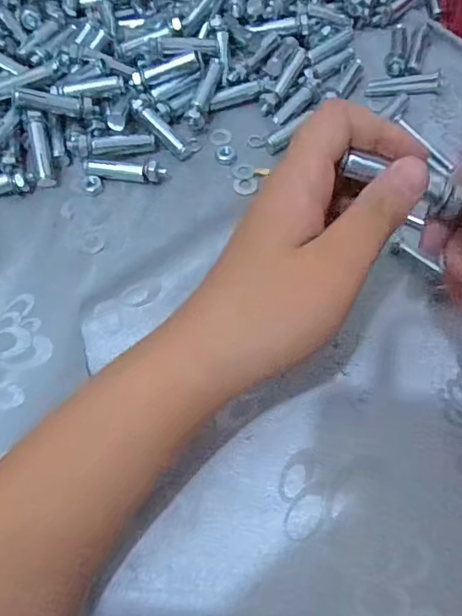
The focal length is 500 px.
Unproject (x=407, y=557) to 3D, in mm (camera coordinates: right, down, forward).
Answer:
(82, 115, 226)

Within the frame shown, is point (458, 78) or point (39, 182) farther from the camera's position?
point (458, 78)

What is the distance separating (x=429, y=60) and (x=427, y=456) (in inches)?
11.66

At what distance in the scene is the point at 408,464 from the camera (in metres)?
0.243

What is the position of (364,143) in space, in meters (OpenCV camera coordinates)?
(0.052, -0.064, 0.191)

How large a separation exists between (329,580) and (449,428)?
9.5cm

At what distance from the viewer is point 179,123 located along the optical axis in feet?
1.146

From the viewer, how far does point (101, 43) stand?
363mm

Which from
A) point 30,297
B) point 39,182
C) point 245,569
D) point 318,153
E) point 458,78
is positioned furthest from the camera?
point 458,78

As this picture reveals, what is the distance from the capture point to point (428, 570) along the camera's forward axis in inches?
8.82

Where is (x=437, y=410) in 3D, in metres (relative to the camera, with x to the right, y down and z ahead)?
(0.107, 0.053, 0.254)

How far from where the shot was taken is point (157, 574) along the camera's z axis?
22.6 centimetres

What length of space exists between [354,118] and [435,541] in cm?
19.2

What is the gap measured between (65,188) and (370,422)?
240mm

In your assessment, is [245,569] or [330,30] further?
[330,30]

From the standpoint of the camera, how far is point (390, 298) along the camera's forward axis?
0.282m

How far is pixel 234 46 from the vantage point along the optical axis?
0.371 metres

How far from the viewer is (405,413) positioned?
254 millimetres

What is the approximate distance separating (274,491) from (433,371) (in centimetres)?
10.6

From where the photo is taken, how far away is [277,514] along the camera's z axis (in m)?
0.240

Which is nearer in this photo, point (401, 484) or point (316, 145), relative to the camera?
point (316, 145)

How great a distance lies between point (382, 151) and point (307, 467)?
0.503ft

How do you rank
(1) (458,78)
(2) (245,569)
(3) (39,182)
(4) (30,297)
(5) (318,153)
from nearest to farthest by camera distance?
(5) (318,153) < (2) (245,569) < (4) (30,297) < (3) (39,182) < (1) (458,78)
